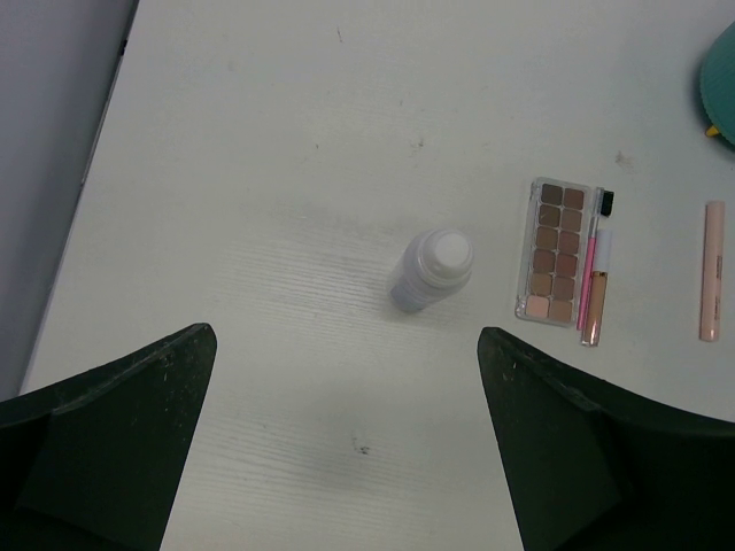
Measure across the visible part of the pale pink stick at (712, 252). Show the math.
True size ≈ 13.2 cm
Opposite edges: (708, 341), (715, 201)
Size in the image = √((715 - 708)² + (341 - 201)²) = 140 px
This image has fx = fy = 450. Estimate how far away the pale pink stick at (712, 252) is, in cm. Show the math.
Depth = focal length × true size / size in the image = 450 × 13.2 / 140 = 42.4 cm
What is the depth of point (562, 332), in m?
0.394
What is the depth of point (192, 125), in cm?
40.7
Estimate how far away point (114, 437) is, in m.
0.092
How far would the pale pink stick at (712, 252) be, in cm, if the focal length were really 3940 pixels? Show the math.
Depth = focal length × true size / size in the image = 3940 × 13.2 / 140 = 371.5 cm
